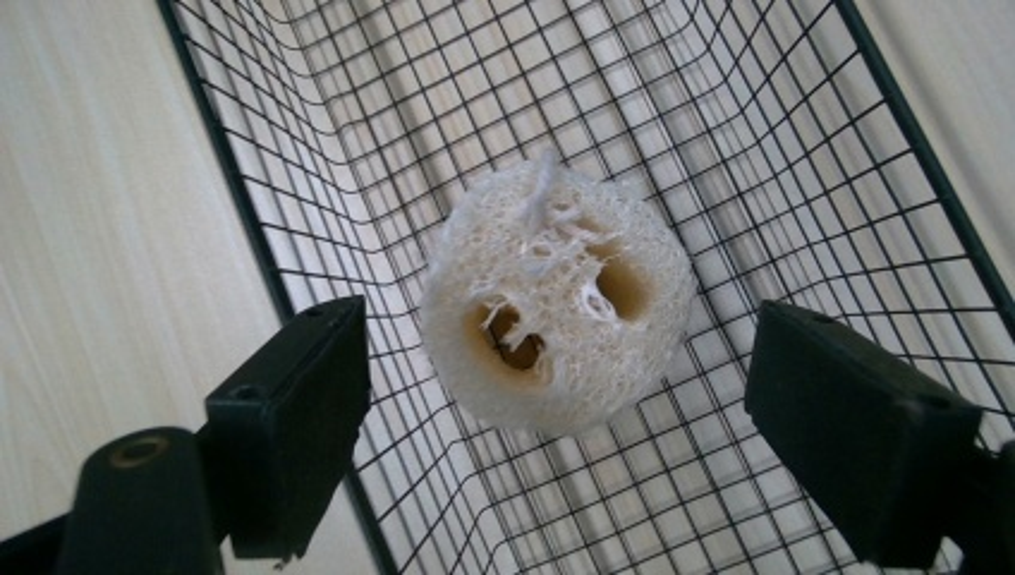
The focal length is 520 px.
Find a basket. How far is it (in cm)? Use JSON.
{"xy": [724, 101], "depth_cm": 19.1}
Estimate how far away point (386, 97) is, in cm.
20.8
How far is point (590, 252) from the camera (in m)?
0.113
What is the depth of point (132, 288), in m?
0.220
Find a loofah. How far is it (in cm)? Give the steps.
Position in the image: (558, 293)
Edges: (432, 257), (677, 346)
Apparent size = √((677 − 432)² + (346 − 257)²) = 261 px
True size ≈ 5.8 cm
Depth = focal length × true size ÷ apparent size = 520 × 5.8 ÷ 261 = 11.6 cm
